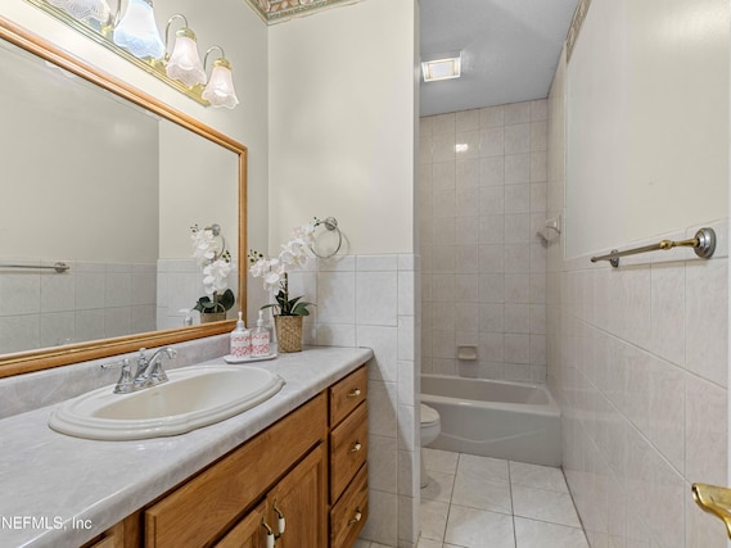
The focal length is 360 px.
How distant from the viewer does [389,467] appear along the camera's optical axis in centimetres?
158

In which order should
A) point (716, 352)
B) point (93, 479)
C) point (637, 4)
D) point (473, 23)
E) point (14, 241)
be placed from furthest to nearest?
point (473, 23) > point (637, 4) > point (14, 241) > point (716, 352) > point (93, 479)

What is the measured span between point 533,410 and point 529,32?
2274mm

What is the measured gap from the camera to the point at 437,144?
314cm

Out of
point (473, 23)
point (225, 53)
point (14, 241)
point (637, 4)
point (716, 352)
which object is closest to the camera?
point (716, 352)

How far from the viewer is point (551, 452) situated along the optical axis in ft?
7.40

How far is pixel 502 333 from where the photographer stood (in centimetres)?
296

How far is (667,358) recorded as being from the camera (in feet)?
2.88

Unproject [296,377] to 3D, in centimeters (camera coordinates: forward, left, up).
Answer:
(115, 22, -33)

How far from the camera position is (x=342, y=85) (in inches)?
66.6

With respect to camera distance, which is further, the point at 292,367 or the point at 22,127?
the point at 292,367

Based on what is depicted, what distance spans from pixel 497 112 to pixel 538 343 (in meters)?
1.91

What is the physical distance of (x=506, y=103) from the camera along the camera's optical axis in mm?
2912

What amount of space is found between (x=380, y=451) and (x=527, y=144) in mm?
2551

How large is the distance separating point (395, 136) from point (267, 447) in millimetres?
1321

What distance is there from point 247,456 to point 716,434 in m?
0.94

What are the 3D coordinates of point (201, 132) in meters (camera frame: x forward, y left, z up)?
(1.45, 0.67, 0.57)

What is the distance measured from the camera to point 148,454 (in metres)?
0.63

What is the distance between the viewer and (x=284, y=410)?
36.6 inches

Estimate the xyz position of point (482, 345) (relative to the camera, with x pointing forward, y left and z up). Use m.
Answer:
(3.02, -0.98, -0.60)

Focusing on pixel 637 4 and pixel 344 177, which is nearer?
pixel 637 4

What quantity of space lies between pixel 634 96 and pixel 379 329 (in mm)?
1201

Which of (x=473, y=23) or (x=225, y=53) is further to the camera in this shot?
(x=473, y=23)
